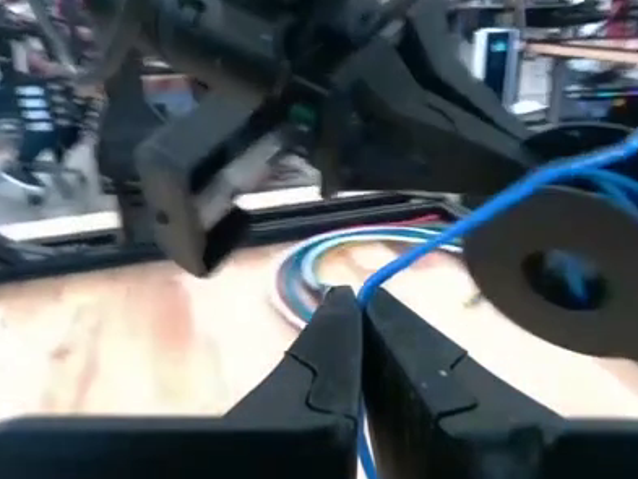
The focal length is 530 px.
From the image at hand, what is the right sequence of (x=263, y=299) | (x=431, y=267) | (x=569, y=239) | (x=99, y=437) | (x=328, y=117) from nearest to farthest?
1. (x=99, y=437)
2. (x=569, y=239)
3. (x=328, y=117)
4. (x=263, y=299)
5. (x=431, y=267)

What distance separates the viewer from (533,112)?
352.8cm

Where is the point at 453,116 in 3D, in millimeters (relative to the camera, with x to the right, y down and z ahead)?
(46, -42, 177)

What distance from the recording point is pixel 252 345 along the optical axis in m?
0.441

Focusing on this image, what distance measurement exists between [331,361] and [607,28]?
157.50 inches

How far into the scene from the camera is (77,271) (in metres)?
0.568

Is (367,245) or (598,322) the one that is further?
(367,245)

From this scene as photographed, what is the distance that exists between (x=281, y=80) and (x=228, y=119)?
0.111ft

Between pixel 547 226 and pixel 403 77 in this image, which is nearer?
pixel 547 226

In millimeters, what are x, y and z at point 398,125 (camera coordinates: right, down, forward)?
(27, -39, 178)

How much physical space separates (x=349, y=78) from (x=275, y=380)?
0.127 meters

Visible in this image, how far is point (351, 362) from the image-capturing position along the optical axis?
7.1cm

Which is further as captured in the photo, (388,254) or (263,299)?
(388,254)

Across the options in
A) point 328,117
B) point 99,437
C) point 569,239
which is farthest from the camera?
point 328,117

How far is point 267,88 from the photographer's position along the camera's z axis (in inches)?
7.11

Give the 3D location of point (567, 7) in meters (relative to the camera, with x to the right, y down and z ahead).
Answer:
(1.657, -1.551, 3.434)

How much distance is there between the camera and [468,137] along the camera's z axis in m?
0.174

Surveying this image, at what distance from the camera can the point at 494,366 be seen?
0.406 m

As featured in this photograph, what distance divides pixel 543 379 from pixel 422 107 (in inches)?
11.42

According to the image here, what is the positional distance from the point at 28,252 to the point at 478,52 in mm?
2170

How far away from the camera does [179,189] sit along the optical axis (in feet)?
0.456

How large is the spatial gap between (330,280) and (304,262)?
37 millimetres

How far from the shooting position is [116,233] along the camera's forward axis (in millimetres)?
618
